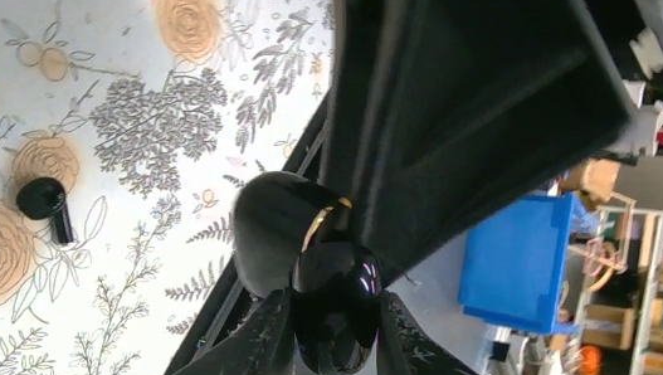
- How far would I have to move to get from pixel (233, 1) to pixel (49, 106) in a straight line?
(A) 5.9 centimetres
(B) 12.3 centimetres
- B
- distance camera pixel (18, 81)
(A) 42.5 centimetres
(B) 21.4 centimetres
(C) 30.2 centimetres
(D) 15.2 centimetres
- B
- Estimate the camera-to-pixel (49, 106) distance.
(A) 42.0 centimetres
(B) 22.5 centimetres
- B
